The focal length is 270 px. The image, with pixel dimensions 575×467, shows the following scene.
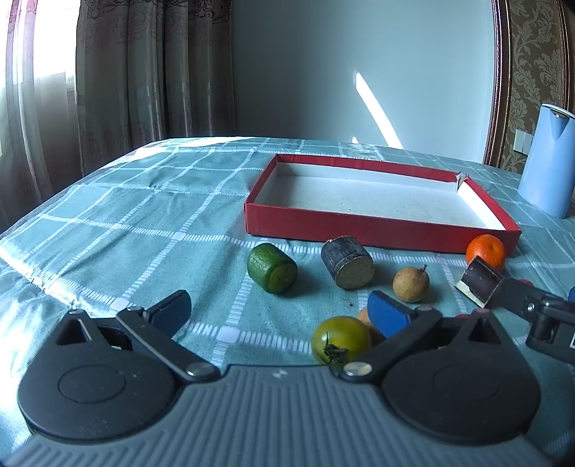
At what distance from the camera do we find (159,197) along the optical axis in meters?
0.342

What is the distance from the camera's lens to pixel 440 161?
1.871 feet

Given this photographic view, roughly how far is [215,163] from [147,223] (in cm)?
22.2

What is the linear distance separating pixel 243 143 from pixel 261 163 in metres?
0.182

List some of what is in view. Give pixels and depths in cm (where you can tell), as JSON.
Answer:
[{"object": "green tomato", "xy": [340, 338], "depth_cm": 12.9}, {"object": "longan", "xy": [410, 285], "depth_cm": 17.8}, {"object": "blue kettle", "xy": [550, 179]}, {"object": "mandarin", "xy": [486, 250], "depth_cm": 19.4}, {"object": "empty red tray", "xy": [374, 228], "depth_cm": 23.5}]

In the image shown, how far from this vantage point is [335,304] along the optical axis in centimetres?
18.9

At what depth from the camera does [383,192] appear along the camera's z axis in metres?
0.364

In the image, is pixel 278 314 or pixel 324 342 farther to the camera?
pixel 278 314

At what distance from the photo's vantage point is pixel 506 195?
0.405 m

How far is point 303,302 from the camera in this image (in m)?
0.191

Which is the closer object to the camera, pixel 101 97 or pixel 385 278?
pixel 385 278

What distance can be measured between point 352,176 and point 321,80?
0.893m

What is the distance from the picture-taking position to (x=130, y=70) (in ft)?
2.280

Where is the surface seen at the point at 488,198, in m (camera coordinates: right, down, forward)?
(0.299, -0.041, 0.294)

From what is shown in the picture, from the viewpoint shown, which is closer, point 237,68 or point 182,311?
point 182,311

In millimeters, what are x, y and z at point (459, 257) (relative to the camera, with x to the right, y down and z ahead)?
(188, 31, 233)

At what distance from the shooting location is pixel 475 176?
49.3cm

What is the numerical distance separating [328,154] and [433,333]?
496 mm
